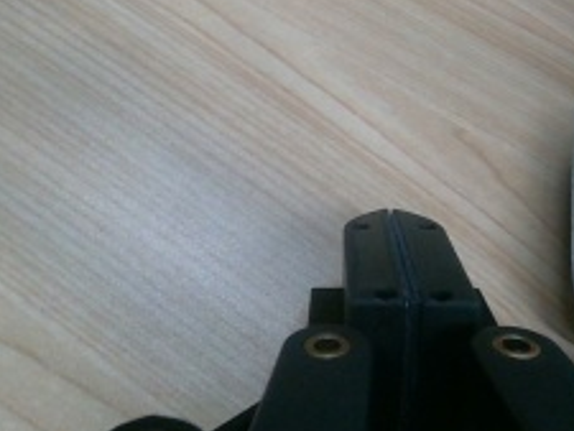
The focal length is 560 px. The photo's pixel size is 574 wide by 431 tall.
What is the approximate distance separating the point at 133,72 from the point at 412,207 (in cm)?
7.2

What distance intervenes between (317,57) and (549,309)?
85 mm

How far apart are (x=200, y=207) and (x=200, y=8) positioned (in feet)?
0.198

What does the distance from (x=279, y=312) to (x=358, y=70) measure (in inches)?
2.80

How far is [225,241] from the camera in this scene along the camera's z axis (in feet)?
0.378

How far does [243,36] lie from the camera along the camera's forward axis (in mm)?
145

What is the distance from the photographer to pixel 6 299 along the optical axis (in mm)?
103

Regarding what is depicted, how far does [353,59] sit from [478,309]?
3.67 inches

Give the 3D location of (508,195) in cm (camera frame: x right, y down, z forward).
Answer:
(5.5, -0.5, 13.3)

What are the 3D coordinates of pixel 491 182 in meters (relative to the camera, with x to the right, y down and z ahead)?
(0.051, -0.008, 0.134)

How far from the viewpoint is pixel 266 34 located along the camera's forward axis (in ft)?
0.484

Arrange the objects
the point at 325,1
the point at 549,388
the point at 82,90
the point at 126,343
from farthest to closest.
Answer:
the point at 325,1
the point at 82,90
the point at 126,343
the point at 549,388

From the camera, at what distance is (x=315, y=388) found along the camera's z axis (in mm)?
61

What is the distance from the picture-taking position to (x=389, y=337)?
7.4 centimetres

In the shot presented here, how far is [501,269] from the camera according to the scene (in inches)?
4.78

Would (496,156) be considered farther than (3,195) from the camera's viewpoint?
Yes

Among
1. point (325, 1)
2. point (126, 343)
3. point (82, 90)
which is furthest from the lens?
point (325, 1)

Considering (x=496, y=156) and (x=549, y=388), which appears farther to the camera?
(x=496, y=156)

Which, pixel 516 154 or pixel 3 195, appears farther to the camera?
pixel 516 154

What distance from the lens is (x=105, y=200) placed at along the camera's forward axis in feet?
0.381

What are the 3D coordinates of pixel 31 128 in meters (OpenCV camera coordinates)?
(-0.053, -0.018, 0.122)

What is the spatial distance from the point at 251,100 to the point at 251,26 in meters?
0.025

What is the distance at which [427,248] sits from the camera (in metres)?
0.085
